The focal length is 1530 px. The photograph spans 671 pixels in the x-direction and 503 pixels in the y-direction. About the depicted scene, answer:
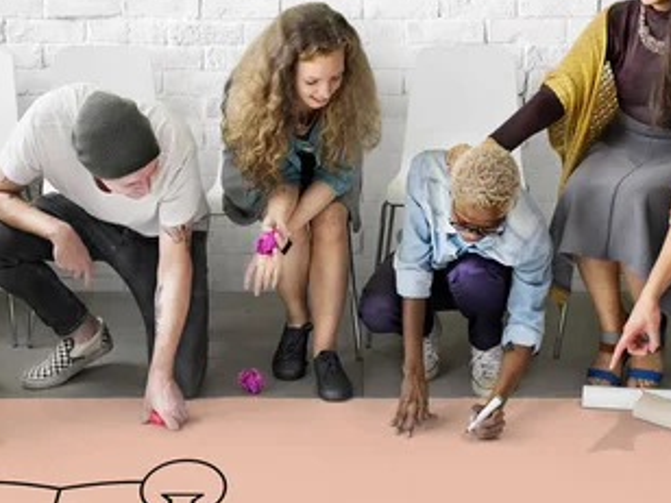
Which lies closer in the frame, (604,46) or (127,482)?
(127,482)

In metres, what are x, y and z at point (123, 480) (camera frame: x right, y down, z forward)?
(-0.47, 0.50, 3.38)

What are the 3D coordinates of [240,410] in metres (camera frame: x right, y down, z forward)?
(-0.24, 0.39, 3.81)

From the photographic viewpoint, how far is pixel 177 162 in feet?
12.2

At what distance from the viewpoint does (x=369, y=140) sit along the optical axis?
13.0 ft

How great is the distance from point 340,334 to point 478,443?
0.87m

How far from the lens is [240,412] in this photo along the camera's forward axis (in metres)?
3.79

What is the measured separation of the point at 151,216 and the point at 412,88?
1.07 meters

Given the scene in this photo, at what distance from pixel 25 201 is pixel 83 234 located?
18 cm

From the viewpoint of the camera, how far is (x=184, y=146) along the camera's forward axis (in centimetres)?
372

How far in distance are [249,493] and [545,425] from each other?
0.81 m

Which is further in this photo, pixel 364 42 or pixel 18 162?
pixel 364 42

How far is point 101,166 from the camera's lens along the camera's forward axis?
3371 millimetres

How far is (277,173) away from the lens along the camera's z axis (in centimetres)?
387

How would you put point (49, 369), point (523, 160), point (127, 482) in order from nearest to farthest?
point (127, 482)
point (49, 369)
point (523, 160)

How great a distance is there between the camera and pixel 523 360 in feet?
11.9

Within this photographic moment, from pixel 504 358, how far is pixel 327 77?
0.80 m

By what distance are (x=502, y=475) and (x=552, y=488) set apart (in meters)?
0.12

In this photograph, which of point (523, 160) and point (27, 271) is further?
point (523, 160)

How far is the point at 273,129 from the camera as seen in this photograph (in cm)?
380

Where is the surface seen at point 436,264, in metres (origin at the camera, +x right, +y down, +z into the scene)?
(0.25, 0.03, 3.80)

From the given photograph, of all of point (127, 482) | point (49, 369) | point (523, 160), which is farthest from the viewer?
point (523, 160)

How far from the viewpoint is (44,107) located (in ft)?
12.2
